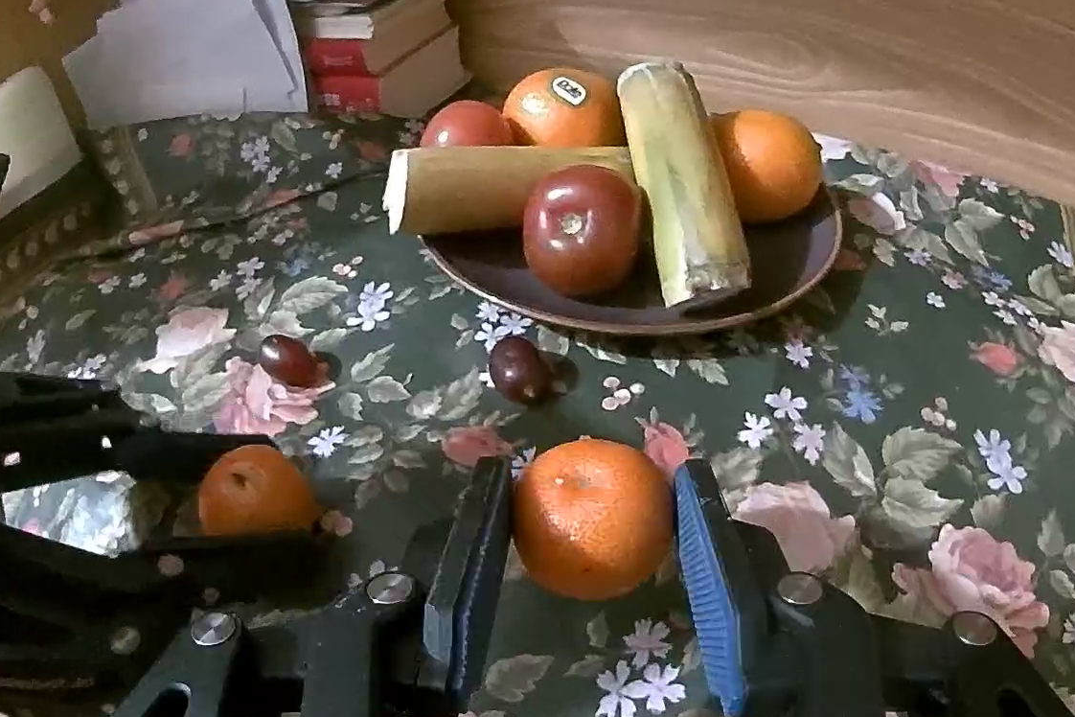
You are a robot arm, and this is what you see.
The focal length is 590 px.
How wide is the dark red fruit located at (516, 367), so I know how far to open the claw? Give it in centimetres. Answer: Approximately 2.2 cm.
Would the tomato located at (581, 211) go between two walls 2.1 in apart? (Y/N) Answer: Y.
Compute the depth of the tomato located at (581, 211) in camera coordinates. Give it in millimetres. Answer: Approximately 205 mm.
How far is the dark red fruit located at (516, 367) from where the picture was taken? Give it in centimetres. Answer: Approximately 20.3 cm.
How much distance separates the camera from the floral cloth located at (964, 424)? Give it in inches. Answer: Approximately 7.5 in.
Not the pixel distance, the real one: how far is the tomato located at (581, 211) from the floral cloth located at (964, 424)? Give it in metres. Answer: Approximately 0.165 m.
